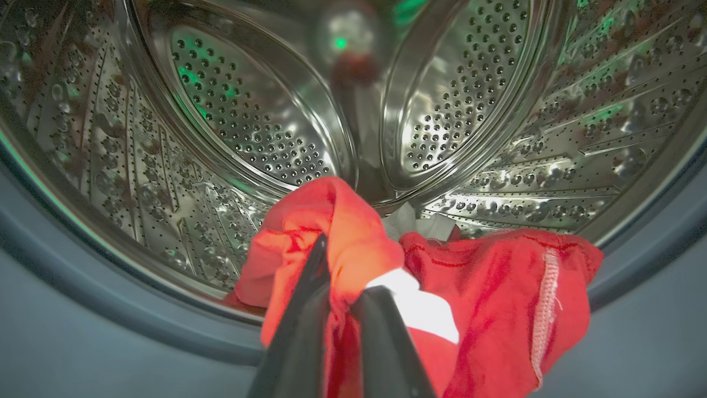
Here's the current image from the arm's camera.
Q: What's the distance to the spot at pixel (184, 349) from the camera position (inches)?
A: Around 5.5 in
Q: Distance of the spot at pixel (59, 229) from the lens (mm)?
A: Around 115 mm
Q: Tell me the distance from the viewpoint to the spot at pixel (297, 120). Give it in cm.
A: Around 37.6 cm
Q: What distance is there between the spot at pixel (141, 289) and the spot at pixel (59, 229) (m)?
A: Around 0.046 m
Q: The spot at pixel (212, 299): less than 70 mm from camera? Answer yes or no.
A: No
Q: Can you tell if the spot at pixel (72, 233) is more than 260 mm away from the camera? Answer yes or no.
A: No
